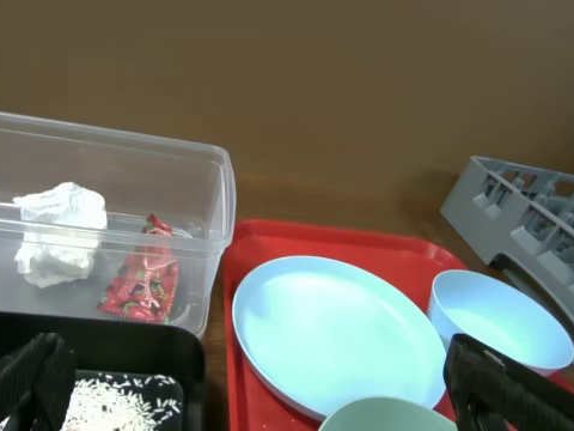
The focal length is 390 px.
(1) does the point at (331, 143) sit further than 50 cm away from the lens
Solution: yep
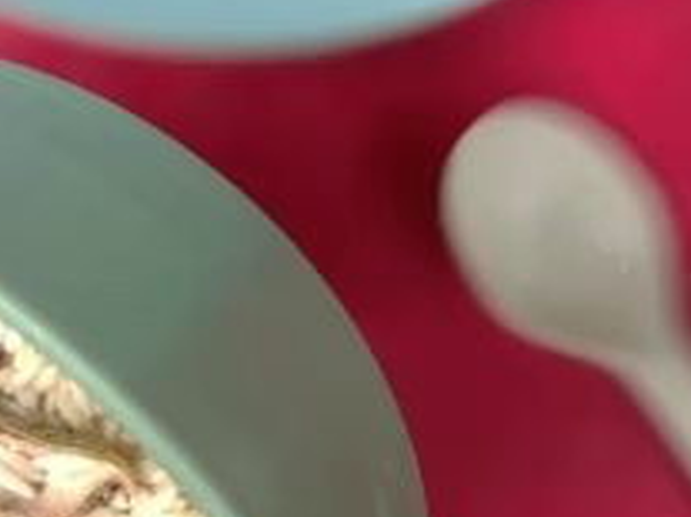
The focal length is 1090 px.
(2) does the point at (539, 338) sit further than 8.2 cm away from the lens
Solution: yep
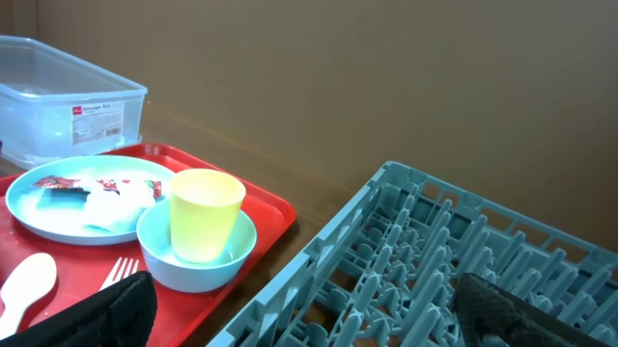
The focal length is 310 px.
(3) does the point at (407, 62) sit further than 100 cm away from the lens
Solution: nope
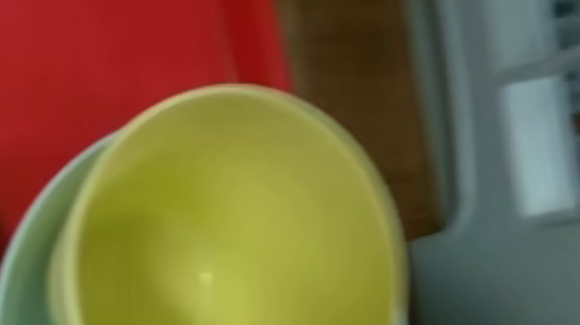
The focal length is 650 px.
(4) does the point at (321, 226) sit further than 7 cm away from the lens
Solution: yep
